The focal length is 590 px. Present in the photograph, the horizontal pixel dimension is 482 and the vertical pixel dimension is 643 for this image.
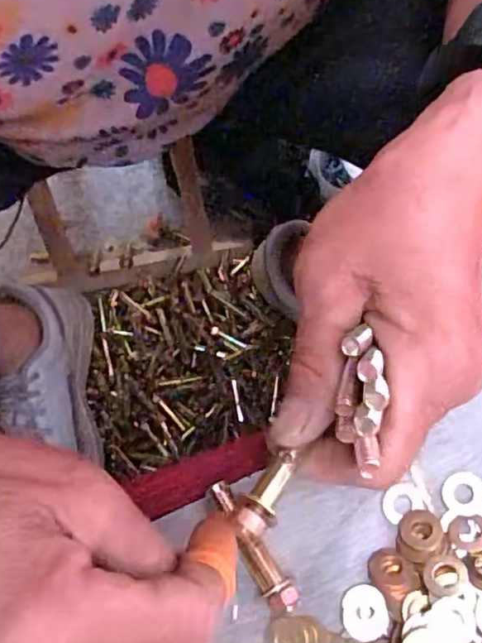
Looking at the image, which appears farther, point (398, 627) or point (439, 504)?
point (439, 504)

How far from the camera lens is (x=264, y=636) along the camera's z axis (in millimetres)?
219

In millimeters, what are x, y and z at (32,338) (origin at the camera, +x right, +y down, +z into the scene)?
(-195, 20, 589)

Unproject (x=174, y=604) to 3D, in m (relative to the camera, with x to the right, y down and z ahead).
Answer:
(-0.018, 0.081, 0.163)

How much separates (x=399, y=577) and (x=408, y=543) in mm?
14

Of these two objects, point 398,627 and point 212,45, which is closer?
point 398,627

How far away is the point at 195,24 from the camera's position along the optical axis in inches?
10.41

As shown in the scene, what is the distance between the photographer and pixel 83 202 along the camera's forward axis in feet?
2.578

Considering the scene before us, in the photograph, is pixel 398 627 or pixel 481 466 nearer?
pixel 398 627

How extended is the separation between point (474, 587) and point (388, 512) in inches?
1.66

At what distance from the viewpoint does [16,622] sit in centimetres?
14.4

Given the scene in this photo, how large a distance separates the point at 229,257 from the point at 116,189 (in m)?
0.187

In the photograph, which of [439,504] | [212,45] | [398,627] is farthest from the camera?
[212,45]

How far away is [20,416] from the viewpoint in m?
0.575

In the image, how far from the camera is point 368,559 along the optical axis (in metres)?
0.222

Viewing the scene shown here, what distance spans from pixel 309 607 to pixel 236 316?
47.7cm

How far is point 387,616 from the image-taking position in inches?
8.27

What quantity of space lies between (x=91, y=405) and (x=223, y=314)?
176mm

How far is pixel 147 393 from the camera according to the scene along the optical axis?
65.0 cm

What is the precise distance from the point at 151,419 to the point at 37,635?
498 mm

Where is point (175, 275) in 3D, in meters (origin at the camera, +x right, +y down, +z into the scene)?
(-0.072, -0.049, 0.710)

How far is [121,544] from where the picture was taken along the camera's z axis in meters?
0.178

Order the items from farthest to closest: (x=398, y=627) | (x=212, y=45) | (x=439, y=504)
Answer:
(x=212, y=45), (x=439, y=504), (x=398, y=627)
